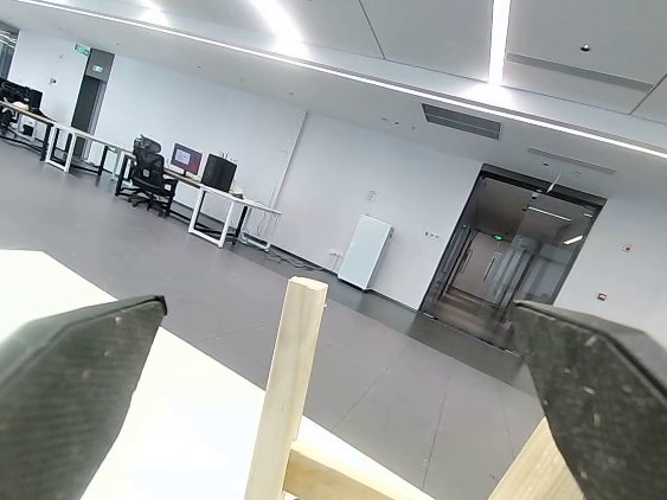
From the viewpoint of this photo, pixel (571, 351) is three inches away.
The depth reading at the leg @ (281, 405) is seven inches.
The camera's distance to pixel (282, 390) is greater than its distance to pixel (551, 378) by four inches.
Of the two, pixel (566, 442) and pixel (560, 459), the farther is pixel (560, 459).
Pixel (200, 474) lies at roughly thirteen inches from the camera.
